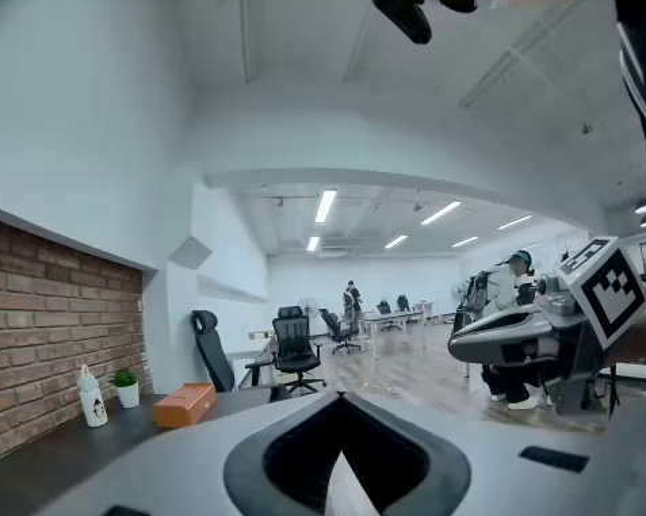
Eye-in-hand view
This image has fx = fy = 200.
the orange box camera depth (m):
0.52
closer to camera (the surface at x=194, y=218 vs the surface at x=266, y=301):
surface at x=194, y=218
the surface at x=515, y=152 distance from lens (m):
2.02
